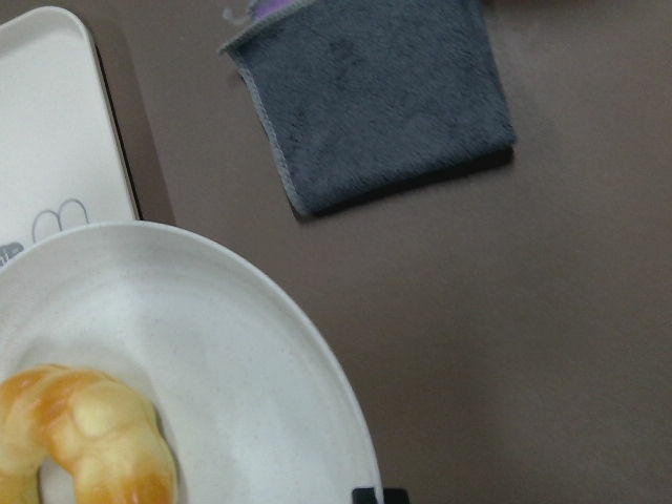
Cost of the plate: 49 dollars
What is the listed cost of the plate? 49 dollars
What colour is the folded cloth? The folded cloth is dark grey.
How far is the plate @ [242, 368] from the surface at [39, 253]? 0.090 m
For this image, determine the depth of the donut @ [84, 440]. 0.176 m
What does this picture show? A golden-brown ring-shaped bread sits on a round white plate, with a pale tray and a folded dark grey cloth nearby on a brown surface.
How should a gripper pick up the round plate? Grip the rim and keep it level.
